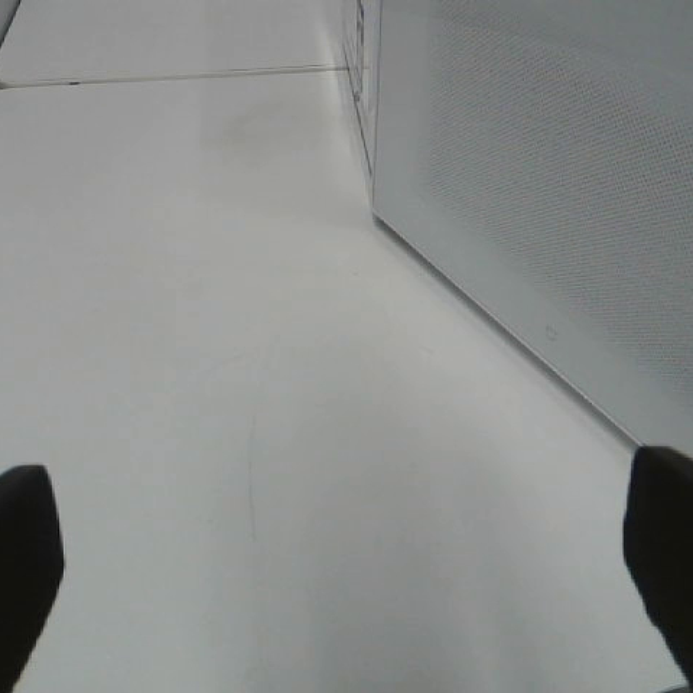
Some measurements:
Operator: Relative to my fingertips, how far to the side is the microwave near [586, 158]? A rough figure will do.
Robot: 129 mm right.
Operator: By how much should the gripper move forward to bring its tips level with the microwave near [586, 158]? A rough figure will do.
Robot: Approximately 256 mm.
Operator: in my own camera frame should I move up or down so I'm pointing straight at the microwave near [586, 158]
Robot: Up.
